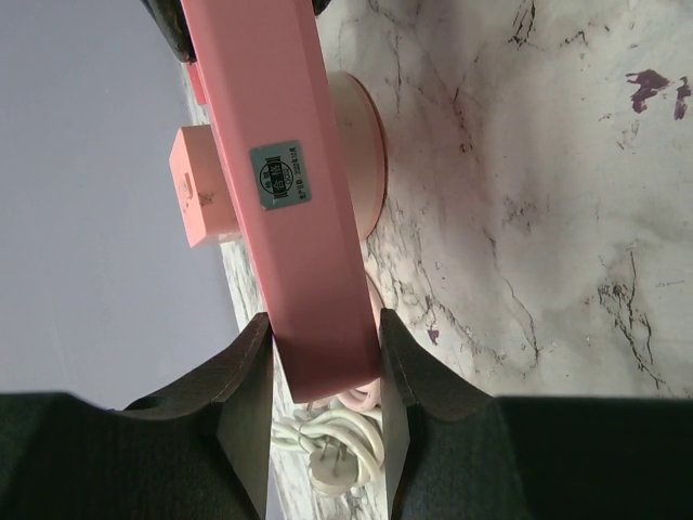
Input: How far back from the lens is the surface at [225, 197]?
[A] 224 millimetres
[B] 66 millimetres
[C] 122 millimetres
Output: [A]
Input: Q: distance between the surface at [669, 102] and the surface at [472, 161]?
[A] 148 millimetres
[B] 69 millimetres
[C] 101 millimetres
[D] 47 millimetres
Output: [B]
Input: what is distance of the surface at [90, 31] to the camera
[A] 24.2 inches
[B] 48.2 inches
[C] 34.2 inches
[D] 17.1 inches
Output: [A]
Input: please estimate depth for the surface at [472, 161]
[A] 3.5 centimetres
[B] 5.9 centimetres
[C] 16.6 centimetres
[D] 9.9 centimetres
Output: [C]
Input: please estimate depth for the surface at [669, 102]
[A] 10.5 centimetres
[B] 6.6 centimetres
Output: [A]
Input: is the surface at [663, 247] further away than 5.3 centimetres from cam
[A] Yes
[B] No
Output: [A]
